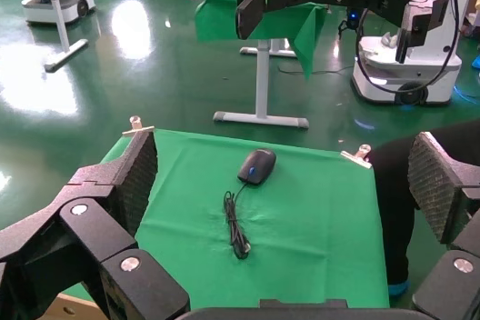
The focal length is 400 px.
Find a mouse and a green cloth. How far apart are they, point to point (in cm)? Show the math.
Mouse: pixel (256, 168), depth ≈ 75.1 cm
Green cloth: pixel (307, 215), depth ≈ 69.1 cm
Offset across the image ≈ 11.6 cm
Depth offset = 75.1 - 69.1 = 6.0 cm
Distance = √(offset across the image² + depth offset²) = √(11.6² + 6.0²) = 13.1 cm
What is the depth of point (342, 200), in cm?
72.2
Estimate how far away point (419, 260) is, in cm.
129.0
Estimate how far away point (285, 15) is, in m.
1.535
